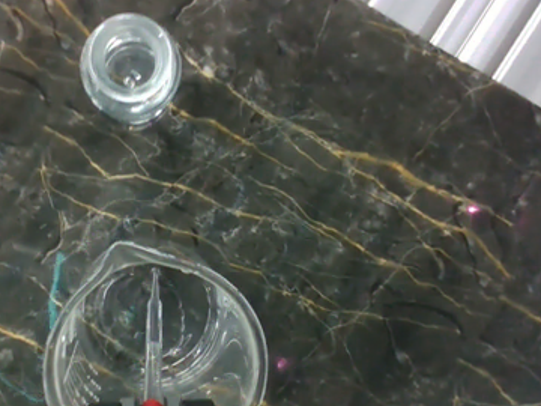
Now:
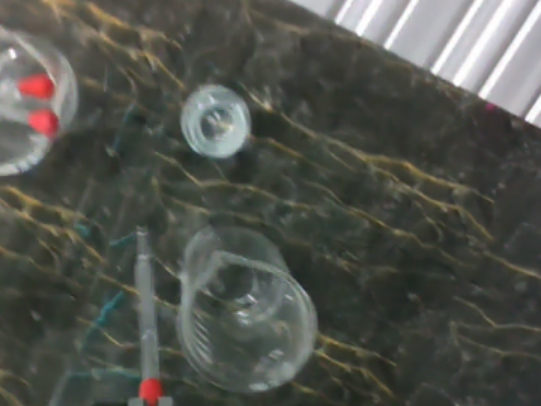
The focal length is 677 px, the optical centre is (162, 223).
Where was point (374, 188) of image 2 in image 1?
[352, 198]
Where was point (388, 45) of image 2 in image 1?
[372, 3]
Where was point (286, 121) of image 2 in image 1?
[233, 95]
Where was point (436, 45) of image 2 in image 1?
[436, 6]
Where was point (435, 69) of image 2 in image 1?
[433, 41]
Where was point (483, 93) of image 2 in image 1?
[497, 76]
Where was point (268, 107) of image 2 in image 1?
[209, 75]
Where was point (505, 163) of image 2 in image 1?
[527, 172]
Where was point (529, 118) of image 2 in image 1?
out of view
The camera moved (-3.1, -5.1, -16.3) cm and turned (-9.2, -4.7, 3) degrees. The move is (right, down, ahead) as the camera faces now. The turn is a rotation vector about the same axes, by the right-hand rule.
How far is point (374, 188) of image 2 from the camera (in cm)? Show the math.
Same point in image 1: (352, 198)
Lens distortion: small
With the camera's turn undone = (352, 198) rotated by (9.2, 4.7, -3) degrees = (414, 73)
Shift in y = 73 - 188 = -115 px
Pixels from centre = 73 - 223 = -150 px
Depth = (focal length * move down - pixels from centre * move ahead) / shift = (677 * (-5.1) - (-150) * (-16.3)) / (-115) = (-3452.7 - 2445) / (-115) = -5897.7 / (-115) = 51.3 cm
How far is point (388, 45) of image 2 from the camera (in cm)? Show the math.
Same point in image 1: (372, 3)
Lens distortion: small
With the camera's turn undone = (372, 3) rotated by (9.2, 4.7, -3) degrees = (436, -148)
Shift in y = -148 - 45 = -193 px
Pixels from centre = -148 - 223 = -371 px
Depth = (focal length * move down - pixels from centre * move ahead) / shift = (677 * (-5.1) - (-371) * (-16.3)) / (-193) = (-3452.7 - 6047.3) / (-193) = -9500 / (-193) = 49.2 cm
